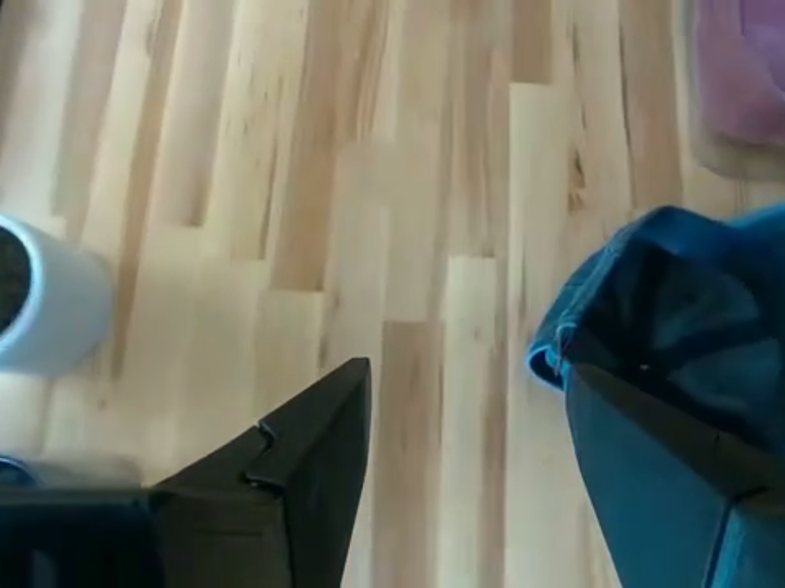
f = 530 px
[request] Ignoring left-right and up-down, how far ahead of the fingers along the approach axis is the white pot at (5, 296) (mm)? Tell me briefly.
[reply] 186 mm more.
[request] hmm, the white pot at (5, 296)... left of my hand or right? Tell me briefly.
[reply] Looks like left.
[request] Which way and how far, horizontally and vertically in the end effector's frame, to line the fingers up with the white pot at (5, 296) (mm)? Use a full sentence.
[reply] Move the gripper 256 mm to the left and 47 mm down.
